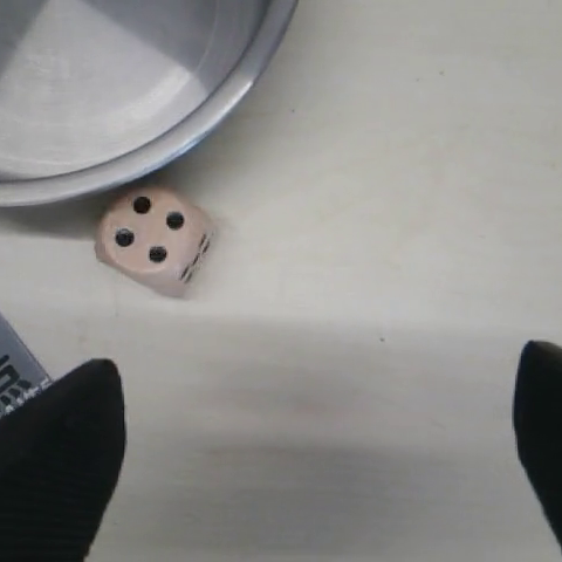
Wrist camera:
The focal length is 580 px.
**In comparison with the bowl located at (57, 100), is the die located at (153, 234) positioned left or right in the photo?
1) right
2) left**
1

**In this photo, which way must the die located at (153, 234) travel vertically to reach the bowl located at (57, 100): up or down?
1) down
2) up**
2

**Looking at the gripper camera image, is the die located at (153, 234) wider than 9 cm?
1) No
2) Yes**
1

